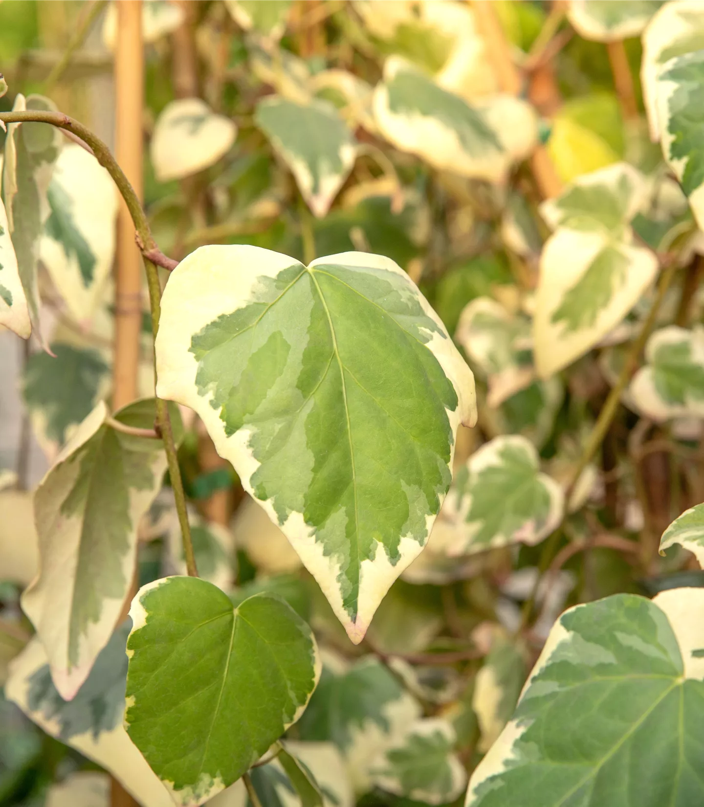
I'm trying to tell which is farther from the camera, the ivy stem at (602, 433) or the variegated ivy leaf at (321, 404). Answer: The ivy stem.
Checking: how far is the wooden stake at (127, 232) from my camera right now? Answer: 528 millimetres.
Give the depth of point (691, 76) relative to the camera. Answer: 409 millimetres.
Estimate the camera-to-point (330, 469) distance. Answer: 364 millimetres.
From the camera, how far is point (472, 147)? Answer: 580 millimetres.
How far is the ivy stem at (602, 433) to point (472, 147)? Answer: 154 millimetres.
